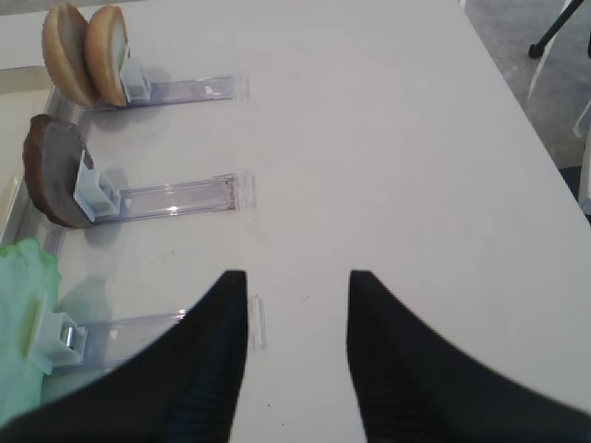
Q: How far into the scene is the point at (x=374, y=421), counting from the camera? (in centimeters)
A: From the viewpoint of this photo, the point at (x=374, y=421) is 9.3 cm away.
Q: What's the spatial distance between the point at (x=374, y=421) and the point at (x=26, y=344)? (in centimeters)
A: In the real scene, the point at (x=374, y=421) and the point at (x=26, y=344) are separated by 24.3 cm, point to point.
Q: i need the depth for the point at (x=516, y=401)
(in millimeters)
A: From where the picture was taken, the point at (x=516, y=401) is about 62 mm away.
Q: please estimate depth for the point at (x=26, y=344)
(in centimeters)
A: Seen from the camera, the point at (x=26, y=344) lies at a depth of 26.1 cm.
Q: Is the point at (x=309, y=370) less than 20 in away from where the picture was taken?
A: Yes
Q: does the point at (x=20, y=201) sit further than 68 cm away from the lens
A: No
